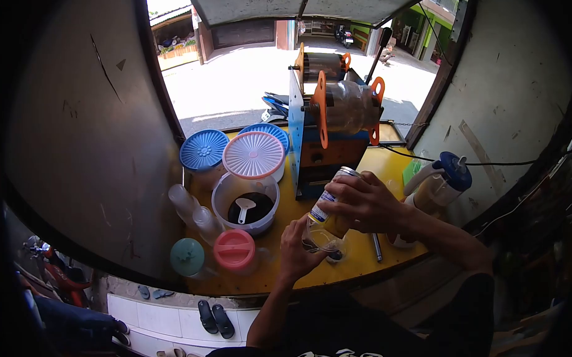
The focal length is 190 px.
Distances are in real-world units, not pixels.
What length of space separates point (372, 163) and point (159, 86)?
1.010 m

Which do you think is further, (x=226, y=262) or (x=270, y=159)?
(x=270, y=159)

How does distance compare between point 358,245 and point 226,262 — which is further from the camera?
point 358,245

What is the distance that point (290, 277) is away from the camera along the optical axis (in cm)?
33.6

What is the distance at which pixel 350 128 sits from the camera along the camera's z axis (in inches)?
15.37

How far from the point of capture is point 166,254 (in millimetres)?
566

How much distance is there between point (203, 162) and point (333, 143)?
44.9 cm

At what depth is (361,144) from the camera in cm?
52.4

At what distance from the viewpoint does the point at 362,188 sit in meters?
0.261

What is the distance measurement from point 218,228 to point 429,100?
113.2 cm

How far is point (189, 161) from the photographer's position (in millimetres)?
636

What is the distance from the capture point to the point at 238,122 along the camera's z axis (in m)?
3.063

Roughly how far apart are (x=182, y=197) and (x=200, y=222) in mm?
104

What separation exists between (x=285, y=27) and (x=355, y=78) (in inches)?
229.87

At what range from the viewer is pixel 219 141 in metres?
0.707

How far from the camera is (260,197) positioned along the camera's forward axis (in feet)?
2.322

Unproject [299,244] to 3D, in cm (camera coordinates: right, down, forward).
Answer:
(2.4, 12.8, 35.4)

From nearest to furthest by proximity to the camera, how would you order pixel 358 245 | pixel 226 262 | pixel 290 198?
1. pixel 226 262
2. pixel 358 245
3. pixel 290 198

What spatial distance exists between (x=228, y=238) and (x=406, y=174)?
836 mm

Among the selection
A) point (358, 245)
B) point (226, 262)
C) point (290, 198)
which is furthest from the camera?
point (290, 198)

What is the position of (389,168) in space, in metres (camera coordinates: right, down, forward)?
(0.556, -0.056, 0.929)

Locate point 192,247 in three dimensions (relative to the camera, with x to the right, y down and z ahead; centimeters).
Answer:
(-28.3, 20.5, 49.8)

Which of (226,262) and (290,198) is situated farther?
(290,198)
